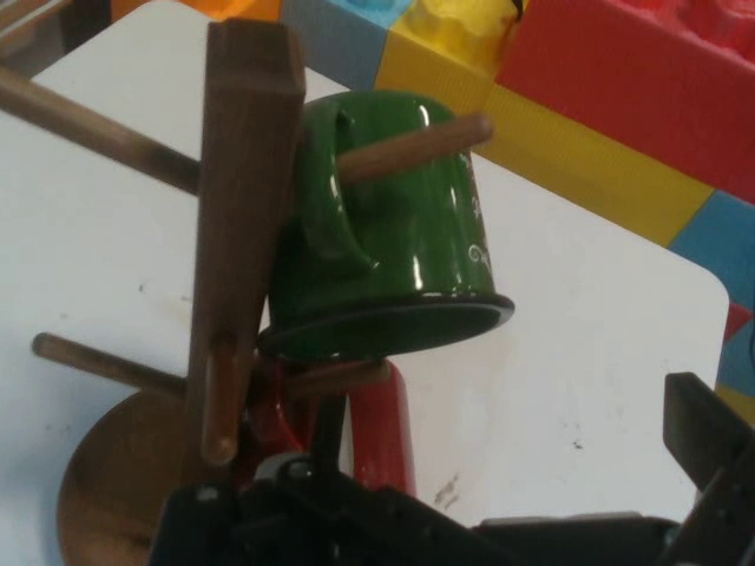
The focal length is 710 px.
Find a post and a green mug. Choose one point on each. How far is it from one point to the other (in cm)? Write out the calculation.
Post: pixel (243, 201), depth ~ 19.6 cm
Green mug: pixel (401, 248), depth ~ 22.2 cm
Offset across the image ~ 4.6 cm
Depth offset = 22.2 - 19.6 = 2.6 cm
Straight-line distance = sqrt(offset across the image**2 + depth offset**2) = sqrt(4.6**2 + 2.6**2) = 5.3 cm
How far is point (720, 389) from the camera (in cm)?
110.5
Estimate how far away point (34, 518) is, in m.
0.387
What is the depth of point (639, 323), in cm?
57.9
